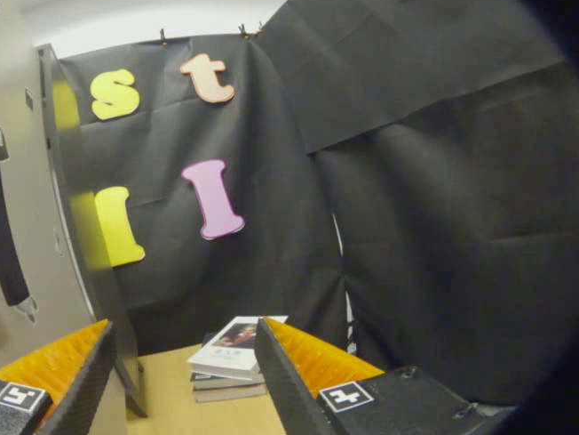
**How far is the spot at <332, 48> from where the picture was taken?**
73.5 centimetres

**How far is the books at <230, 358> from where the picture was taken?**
54.7 centimetres

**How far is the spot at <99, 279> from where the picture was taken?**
41.4 centimetres

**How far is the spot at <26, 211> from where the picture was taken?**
19.9 centimetres

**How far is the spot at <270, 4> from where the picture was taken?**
108.4 centimetres

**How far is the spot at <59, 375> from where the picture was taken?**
6.4 centimetres

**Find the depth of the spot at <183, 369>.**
67.3 centimetres

